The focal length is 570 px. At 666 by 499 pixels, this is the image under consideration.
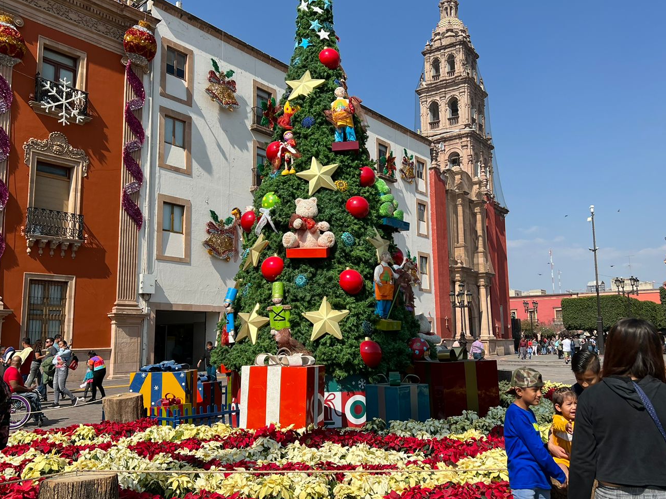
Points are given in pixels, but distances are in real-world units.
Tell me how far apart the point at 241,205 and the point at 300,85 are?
12840 millimetres

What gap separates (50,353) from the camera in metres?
14.8

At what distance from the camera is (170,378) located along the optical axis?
389 inches

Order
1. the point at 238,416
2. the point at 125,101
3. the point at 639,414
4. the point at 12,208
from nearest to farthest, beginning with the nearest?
the point at 639,414, the point at 238,416, the point at 12,208, the point at 125,101

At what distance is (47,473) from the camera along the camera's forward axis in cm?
582

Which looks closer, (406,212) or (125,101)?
(125,101)

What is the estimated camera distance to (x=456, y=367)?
9585 millimetres

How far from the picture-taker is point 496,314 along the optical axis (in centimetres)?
4744

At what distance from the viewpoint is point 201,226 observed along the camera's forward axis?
21624mm

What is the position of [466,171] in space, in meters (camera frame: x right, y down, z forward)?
(11.41, -6.71, 48.37)

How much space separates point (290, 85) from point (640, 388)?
31.8 ft

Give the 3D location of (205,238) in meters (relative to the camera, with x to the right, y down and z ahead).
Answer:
(-4.89, -0.44, 21.68)

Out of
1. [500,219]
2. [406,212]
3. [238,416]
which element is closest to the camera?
[238,416]

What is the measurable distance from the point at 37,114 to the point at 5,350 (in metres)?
7.31

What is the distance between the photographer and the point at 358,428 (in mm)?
8537

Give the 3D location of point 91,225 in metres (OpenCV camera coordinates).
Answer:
(-7.73, -0.78, 18.14)

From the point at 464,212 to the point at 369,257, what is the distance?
36.6m

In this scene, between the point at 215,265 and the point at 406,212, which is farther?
the point at 406,212

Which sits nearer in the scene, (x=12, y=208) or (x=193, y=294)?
(x=12, y=208)

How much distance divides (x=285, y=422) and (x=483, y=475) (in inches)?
134

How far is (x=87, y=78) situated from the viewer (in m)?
18.5

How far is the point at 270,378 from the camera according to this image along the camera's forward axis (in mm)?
8329

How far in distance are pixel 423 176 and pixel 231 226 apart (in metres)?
16.9
